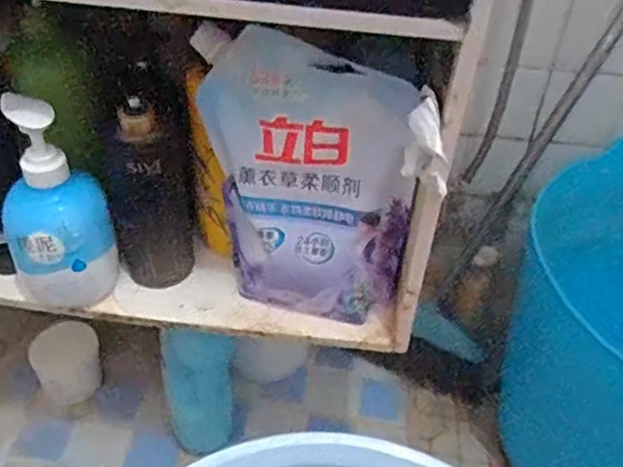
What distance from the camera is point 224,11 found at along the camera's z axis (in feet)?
1.214

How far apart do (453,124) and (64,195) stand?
329 millimetres

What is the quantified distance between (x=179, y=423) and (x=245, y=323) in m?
0.320

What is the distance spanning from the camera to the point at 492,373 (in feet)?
3.032

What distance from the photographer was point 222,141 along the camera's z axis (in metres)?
0.509

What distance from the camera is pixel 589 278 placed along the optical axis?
2.897ft

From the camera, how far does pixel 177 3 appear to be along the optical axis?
1.226 ft

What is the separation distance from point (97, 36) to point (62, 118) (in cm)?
7.6

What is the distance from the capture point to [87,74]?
20.35 inches

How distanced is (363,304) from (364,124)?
16.7cm

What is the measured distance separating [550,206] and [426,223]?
50.2 cm

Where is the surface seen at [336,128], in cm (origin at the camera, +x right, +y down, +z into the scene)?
(1.9, -8.2, 47.9)

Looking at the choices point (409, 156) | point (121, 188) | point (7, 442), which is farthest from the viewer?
point (7, 442)

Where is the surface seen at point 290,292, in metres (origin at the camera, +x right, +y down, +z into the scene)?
(-0.020, 0.054, 0.567)

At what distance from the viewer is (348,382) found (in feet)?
3.096

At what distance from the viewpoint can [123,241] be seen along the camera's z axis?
57.2 cm

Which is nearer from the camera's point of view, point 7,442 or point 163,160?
point 163,160

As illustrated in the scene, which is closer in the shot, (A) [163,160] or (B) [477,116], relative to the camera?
(A) [163,160]

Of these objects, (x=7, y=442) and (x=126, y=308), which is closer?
(x=126, y=308)

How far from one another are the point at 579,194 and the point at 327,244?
511 millimetres

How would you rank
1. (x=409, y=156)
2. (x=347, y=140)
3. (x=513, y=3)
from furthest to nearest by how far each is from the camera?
(x=513, y=3)
(x=347, y=140)
(x=409, y=156)

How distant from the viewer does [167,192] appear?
0.572 meters

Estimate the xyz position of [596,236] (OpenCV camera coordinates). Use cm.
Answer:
(39.6, 0.3, 87.4)
